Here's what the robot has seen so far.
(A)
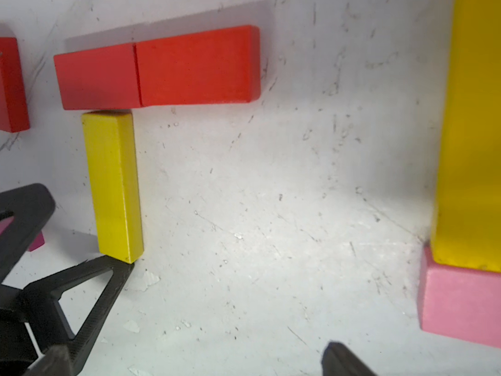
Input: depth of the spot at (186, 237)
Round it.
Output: 7 inches
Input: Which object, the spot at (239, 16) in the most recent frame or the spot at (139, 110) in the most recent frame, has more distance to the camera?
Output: The spot at (139, 110) in the most recent frame
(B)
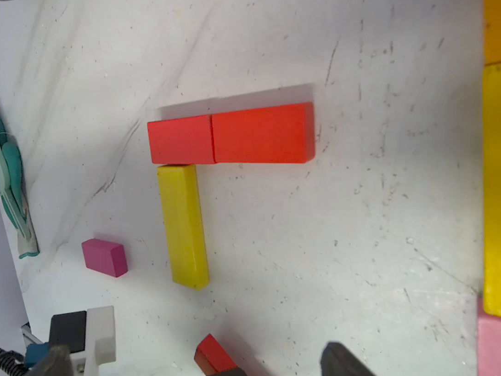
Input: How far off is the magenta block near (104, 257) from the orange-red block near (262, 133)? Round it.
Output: 9 inches
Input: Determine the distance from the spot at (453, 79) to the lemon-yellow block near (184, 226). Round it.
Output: 7 inches
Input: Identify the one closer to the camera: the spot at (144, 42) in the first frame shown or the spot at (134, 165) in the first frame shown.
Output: The spot at (144, 42) in the first frame shown
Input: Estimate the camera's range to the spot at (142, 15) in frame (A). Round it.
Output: 6 inches
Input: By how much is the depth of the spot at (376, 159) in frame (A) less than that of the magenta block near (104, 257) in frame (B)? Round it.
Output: 6 inches
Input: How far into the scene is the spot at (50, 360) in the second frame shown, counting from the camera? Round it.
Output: 3 inches
